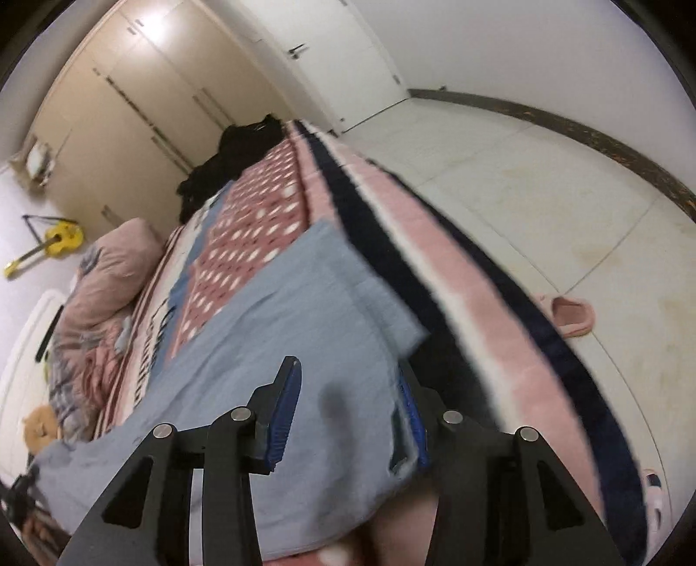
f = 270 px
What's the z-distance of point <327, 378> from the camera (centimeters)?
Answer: 15.1 centimeters
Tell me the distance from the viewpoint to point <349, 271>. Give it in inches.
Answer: 7.6 inches
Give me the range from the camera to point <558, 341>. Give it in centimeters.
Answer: 10.1 centimeters
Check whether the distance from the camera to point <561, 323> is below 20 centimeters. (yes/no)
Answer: no
